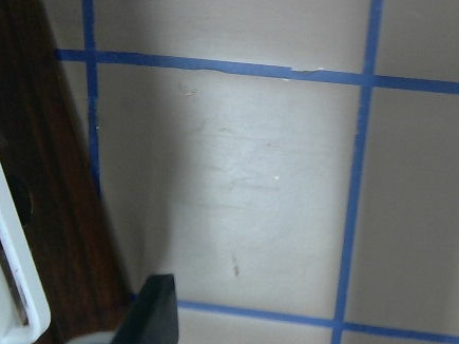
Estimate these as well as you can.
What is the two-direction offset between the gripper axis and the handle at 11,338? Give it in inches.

Move the gripper 7.5 inches left and 4.0 inches down.

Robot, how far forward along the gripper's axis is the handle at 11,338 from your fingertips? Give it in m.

About 0.130 meters along the axis.

